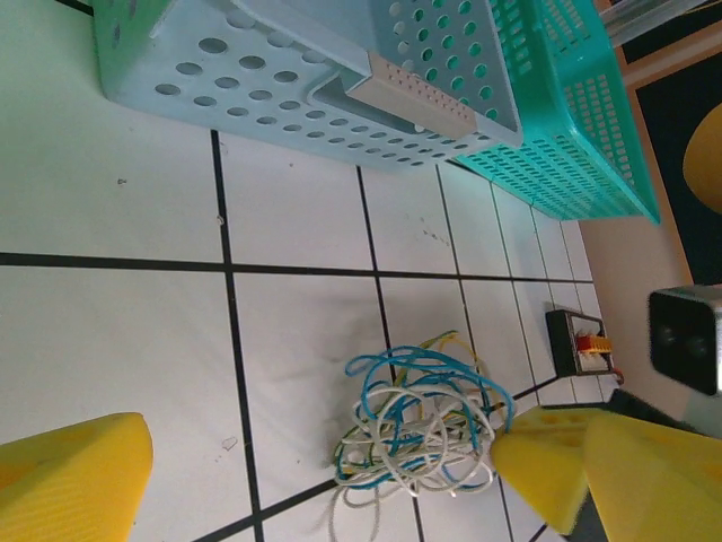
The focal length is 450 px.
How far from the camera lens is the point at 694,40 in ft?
2.054

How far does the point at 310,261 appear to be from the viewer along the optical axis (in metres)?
0.227

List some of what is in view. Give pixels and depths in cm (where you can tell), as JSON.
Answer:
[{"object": "cables", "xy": [417, 422]}, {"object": "table", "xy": [114, 328], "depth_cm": 15.0}]

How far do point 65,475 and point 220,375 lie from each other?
107mm

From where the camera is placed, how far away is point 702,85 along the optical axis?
61.9cm

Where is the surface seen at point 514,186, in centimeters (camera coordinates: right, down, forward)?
(15.0, -8.3, 42.7)

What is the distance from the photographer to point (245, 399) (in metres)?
0.181

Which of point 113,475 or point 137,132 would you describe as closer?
point 113,475

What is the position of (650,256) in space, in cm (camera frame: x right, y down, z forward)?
(42.6, -2.4, 64.6)

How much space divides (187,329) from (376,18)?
10.38 inches

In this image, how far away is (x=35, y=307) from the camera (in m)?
0.135

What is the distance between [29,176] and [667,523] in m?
0.184

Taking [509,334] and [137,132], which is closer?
[137,132]

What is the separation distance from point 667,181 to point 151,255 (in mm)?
716

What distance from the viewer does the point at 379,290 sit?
0.262m

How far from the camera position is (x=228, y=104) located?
6.90 inches

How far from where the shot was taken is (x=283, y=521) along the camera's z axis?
18.1cm

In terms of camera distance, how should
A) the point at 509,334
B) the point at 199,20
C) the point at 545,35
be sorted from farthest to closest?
the point at 509,334 → the point at 545,35 → the point at 199,20
